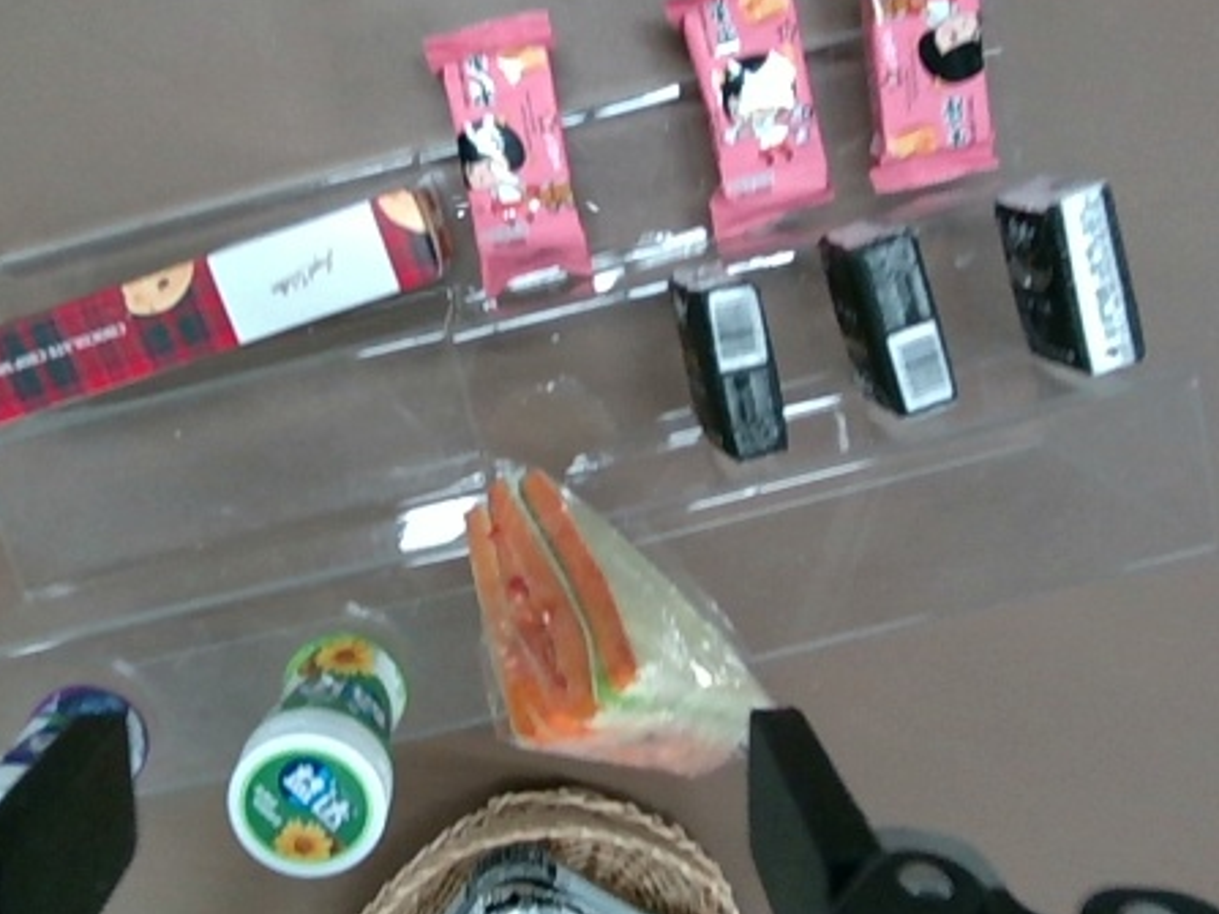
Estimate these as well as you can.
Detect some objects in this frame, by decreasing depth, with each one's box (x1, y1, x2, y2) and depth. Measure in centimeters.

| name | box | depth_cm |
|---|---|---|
| pink snack packet | [425, 11, 592, 300] | 47.4 |
| small black box | [671, 270, 788, 461] | 41.6 |
| small black box | [821, 221, 957, 415] | 40.9 |
| small black box | [995, 177, 1145, 377] | 40.7 |
| white bottle | [226, 633, 406, 879] | 35.3 |
| wrapped sandwich | [466, 472, 766, 775] | 33.3 |

